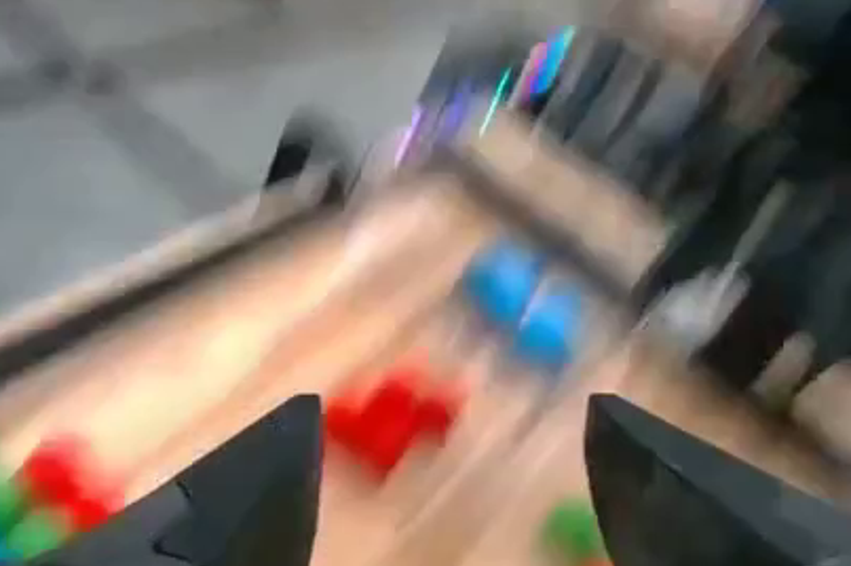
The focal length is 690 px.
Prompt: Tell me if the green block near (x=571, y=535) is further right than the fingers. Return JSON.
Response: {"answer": true}

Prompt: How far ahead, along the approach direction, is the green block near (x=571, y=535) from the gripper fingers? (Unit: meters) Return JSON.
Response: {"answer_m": 0.299}

